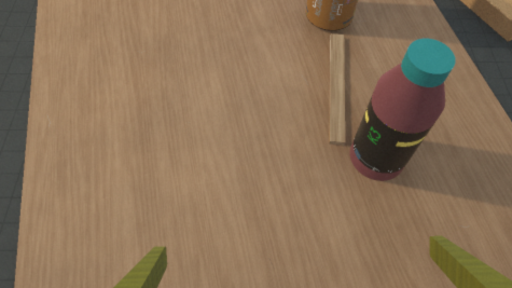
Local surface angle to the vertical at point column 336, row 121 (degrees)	90
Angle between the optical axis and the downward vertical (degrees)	30
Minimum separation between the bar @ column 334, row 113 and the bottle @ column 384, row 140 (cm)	0.6
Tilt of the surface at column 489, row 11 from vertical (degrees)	1
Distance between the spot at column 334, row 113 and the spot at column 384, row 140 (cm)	8.6
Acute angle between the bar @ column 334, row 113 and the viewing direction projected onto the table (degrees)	4
